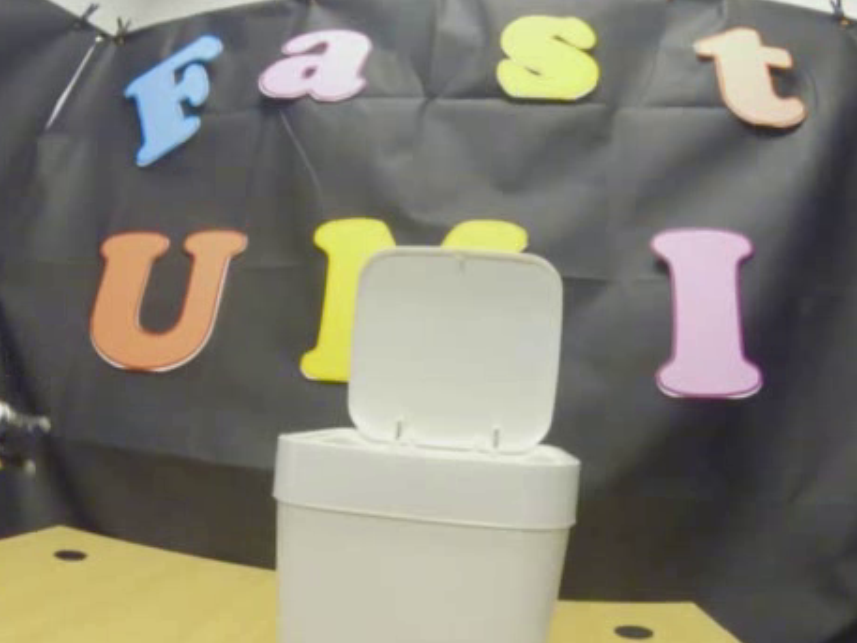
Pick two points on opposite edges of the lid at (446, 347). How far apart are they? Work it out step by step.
True span ≈ 19.2 cm
Edges: (351, 340), (558, 356)
Apparent span = sqrt((558 - 351)^2 + (356 - 340)^2) = 208 px
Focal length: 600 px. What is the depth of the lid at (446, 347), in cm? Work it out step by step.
Distance from the camera = focal length * true span / apparent span = 600 * 19.2 / 208 = 55.4 cm
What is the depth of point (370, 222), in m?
0.967
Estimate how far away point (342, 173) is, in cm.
98.3
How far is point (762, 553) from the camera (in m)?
0.821
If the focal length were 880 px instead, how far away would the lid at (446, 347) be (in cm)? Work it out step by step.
Distance from the camera = focal length * true span / apparent span = 880 * 19.2 / 208 = 81.2 cm
